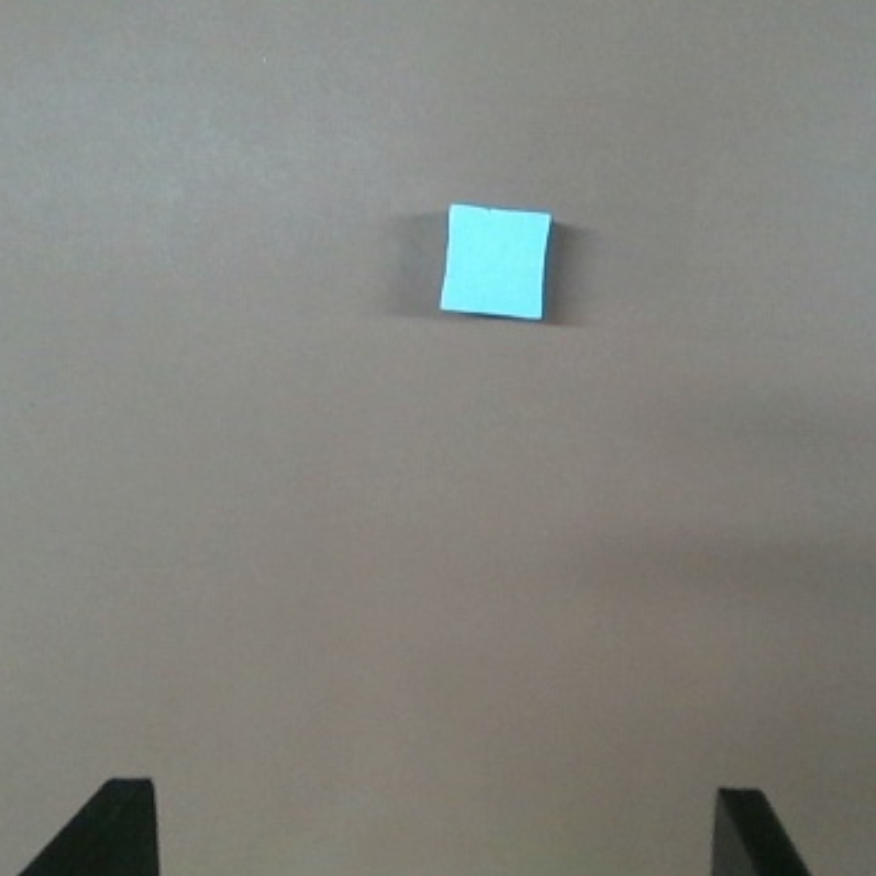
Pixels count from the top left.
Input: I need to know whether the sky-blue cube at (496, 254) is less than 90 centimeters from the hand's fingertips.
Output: Yes
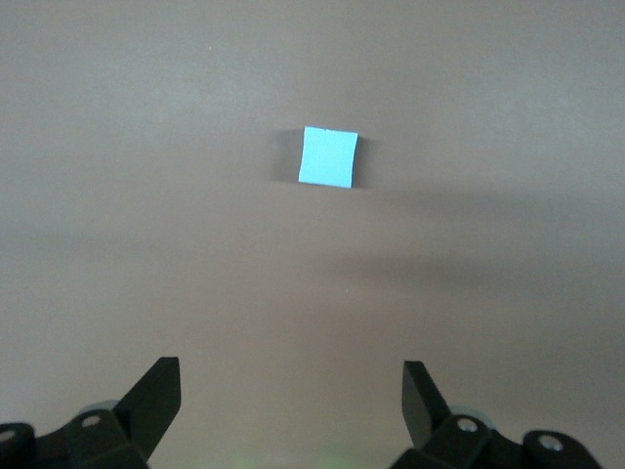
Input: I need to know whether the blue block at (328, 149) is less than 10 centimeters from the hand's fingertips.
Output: No
